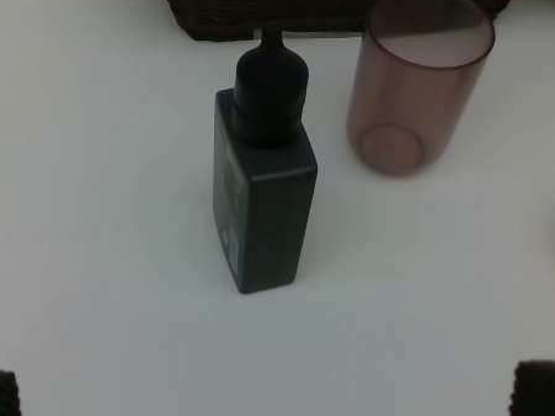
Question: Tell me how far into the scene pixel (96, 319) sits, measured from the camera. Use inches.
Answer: 15.5

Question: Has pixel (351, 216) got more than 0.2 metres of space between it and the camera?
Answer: yep

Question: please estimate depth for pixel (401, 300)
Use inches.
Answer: 16.5

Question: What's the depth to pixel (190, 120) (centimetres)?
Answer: 48.5

